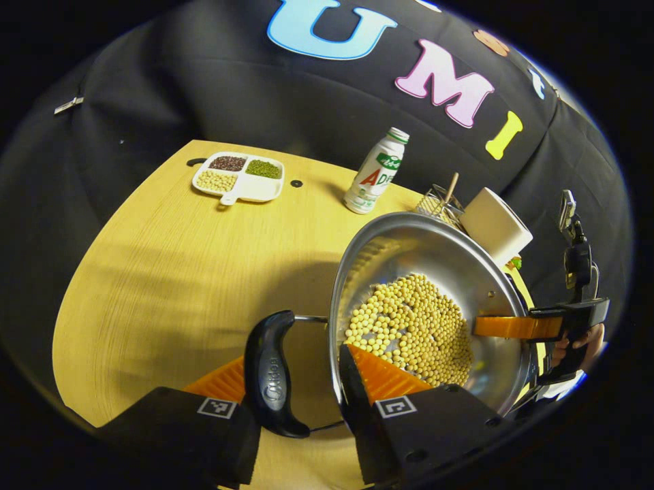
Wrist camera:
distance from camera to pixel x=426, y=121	51.4 centimetres
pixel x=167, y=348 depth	14.2 centimetres
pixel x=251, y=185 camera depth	34.5 centimetres
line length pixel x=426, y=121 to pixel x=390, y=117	12.7 centimetres
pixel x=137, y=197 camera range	24.1 centimetres
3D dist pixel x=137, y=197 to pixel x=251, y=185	20.2 centimetres
